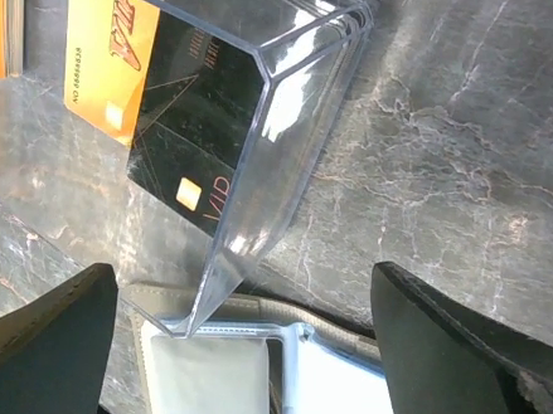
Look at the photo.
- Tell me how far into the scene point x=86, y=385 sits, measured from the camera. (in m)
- roughly 0.118 m
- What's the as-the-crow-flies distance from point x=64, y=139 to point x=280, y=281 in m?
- roughly 0.119 m
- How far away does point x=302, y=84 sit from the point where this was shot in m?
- roughly 0.149 m
